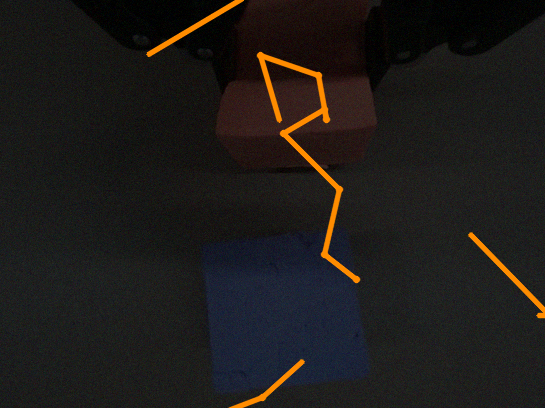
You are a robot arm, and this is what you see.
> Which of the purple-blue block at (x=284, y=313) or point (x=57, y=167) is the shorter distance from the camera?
The purple-blue block at (x=284, y=313).
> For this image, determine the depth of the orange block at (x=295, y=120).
Around 129 millimeters.
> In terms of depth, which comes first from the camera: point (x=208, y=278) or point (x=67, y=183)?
Point (x=208, y=278) is closer.
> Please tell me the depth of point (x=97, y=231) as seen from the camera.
Estimated at 210 millimeters.
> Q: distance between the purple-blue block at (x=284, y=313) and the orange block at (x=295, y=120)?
About 75 millimeters, straight-line.
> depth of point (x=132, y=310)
It's about 200 millimeters away.
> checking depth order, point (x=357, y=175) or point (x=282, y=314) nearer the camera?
It looks like point (x=282, y=314) is nearer.
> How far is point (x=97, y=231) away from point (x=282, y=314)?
The distance is about 135 millimeters.
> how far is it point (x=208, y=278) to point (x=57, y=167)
roughly 145 millimeters
